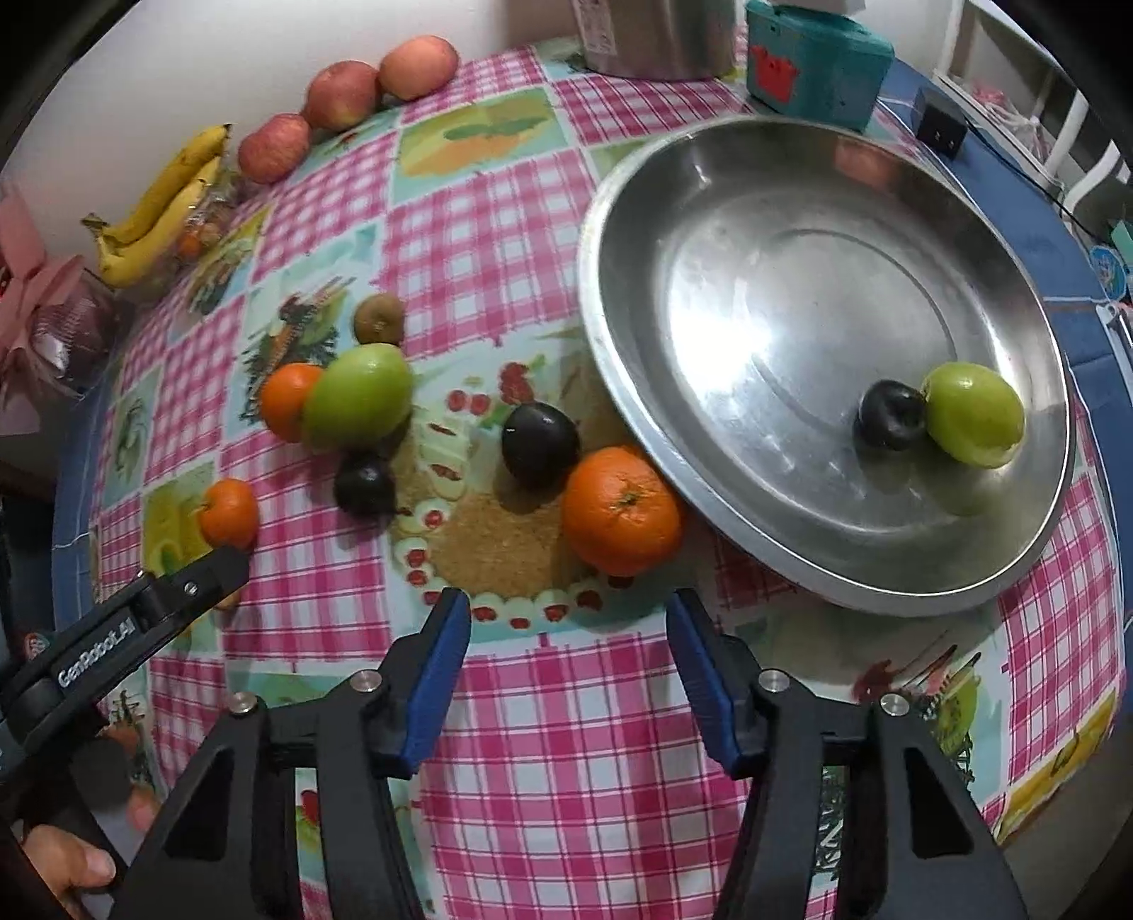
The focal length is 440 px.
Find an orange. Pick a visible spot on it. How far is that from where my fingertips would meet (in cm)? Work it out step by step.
Where the fingertips would meet: pixel (568, 606), depth ≈ 12.9 cm
Orange: pixel (624, 510), depth ≈ 11.8 cm
Forward = object depth - fingertip depth = 11.8 - 12.9 = -1.1 cm
Right of the fingertips ≈ 1.5 cm
Down from the fingertips ≈ -3.0 cm
Distance = √(forward² + right² + down²) = √((-1.1)² + 1.5² + (-3.0)²) = 3.5 cm
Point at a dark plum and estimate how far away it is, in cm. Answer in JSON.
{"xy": [890, 415], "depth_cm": 11.8}
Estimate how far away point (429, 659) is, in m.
0.085
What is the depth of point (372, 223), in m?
0.213
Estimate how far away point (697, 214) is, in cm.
16.6
